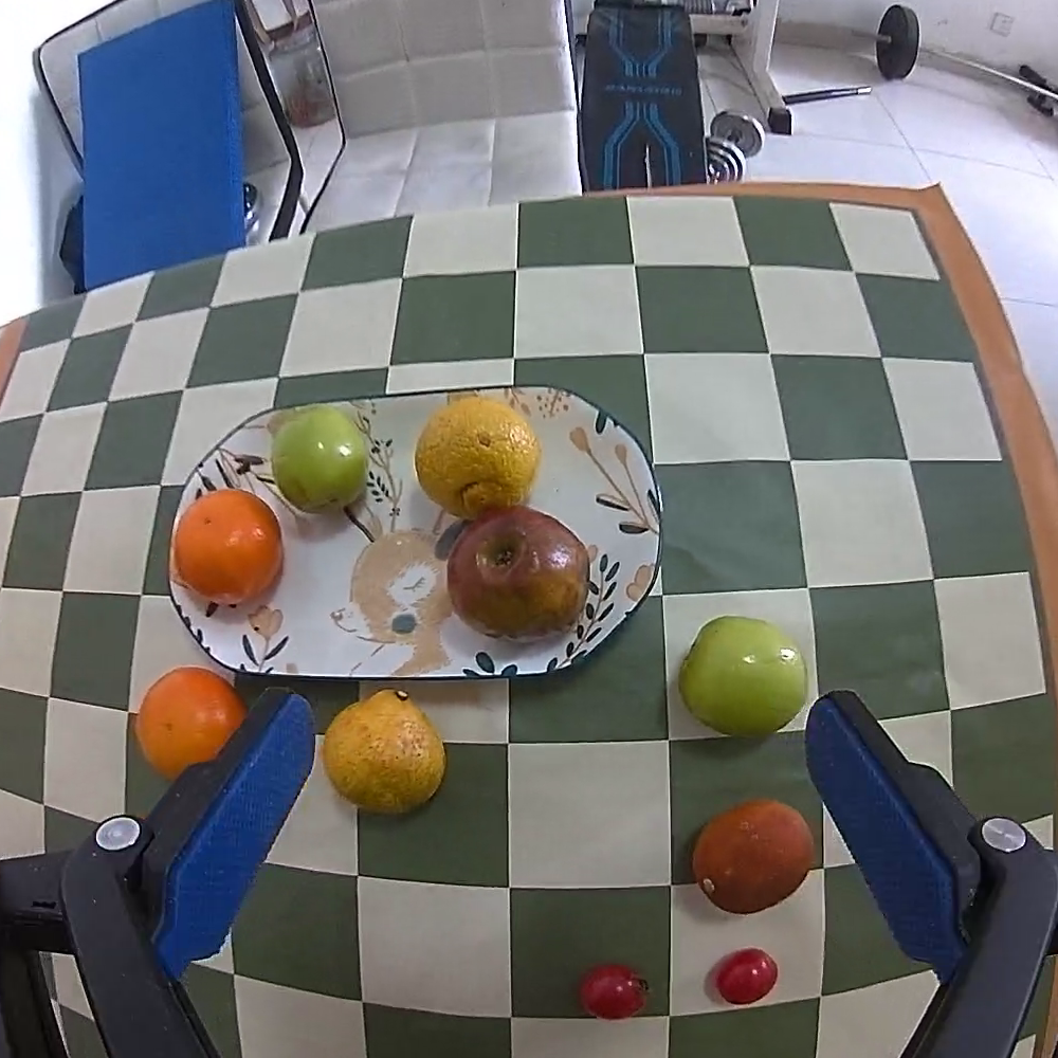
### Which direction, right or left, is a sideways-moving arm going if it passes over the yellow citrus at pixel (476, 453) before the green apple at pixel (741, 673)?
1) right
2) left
1) right

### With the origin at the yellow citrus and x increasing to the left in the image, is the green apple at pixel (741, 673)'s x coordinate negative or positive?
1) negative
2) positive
1) negative

